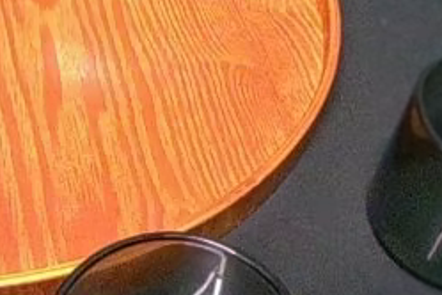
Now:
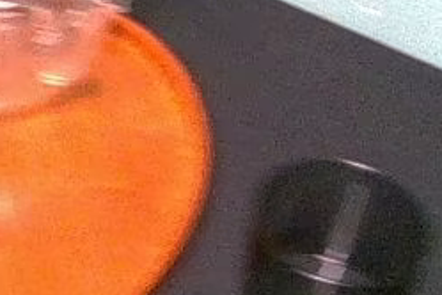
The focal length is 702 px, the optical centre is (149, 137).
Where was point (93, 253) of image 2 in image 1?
[208, 130]
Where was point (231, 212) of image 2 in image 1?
[360, 104]
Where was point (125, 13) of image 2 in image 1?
out of view
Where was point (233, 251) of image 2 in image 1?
[361, 146]
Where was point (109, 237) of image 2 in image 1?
[226, 115]
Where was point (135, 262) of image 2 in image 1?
[254, 144]
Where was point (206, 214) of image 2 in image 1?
[333, 103]
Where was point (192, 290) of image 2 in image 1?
[315, 182]
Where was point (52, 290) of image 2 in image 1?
[163, 164]
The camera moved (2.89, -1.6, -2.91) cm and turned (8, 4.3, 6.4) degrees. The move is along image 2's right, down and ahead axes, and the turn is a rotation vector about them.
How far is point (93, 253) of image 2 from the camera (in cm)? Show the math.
In image 1: (208, 130)
Lens distortion: small
Without the rotation = (208, 130) rotated by (-8, -4.3, -6.4) degrees = (160, 225)
Shift in x = 160 - 93 = 67 px
Pixels from centre = 160 - 149 = 11 px
Depth = (focal length * move right - pixels from centre * move ahead) / shift = (702 * 2.89 - 11 * (-2.91)) / 67 = (2028.78 - (-32.01)) / 67 = 2060.79 / 67 = 30.8 cm
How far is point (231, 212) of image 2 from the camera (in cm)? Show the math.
In image 1: (360, 104)
Lens distortion: small
Without the rotation = (360, 104) rotated by (-8, -4.3, -6.4) degrees = (304, 182)
Shift in x = 304 - 231 = 73 px
Pixels from centre = 304 - 149 = 155 px
Depth = (focal length * move right - pixels from centre * move ahead) / shift = (702 * 2.89 - 155 * (-2.91)) / 73 = (2028.78 - (-451.05)) / 73 = 2479.83 / 73 = 34.0 cm
